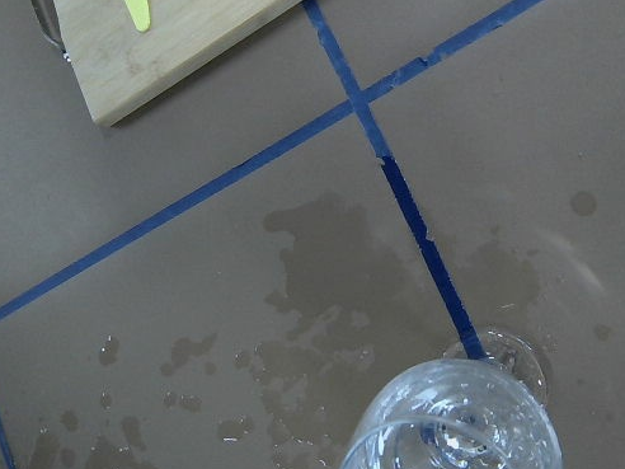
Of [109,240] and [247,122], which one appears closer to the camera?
[247,122]

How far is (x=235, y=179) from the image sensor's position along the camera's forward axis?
43.0 cm

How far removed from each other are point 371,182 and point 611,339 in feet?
0.573

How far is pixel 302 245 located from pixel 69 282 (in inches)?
8.20

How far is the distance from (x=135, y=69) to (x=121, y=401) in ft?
0.833

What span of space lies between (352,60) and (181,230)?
176mm

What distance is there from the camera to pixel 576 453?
0.336 metres

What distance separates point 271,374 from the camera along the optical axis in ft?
1.356

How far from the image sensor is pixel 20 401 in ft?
1.641

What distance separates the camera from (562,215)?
0.345m

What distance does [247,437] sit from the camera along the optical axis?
41.9 cm

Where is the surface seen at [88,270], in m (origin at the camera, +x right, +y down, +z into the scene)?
(-0.179, 0.029, 0.478)

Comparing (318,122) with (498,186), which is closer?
(498,186)

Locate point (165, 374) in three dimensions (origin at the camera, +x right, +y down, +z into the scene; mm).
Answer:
(-111, 106, 447)

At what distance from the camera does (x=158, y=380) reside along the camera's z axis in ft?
1.473

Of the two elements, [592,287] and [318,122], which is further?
[318,122]

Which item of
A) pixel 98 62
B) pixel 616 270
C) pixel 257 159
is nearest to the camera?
pixel 616 270

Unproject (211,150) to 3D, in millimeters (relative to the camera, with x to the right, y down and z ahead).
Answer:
(-74, -62, 438)

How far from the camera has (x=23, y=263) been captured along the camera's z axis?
0.504 m

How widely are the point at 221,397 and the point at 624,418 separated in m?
0.265

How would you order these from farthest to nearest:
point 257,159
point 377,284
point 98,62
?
point 98,62, point 257,159, point 377,284

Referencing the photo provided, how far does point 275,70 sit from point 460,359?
0.771 ft

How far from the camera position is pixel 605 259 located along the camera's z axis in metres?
0.335
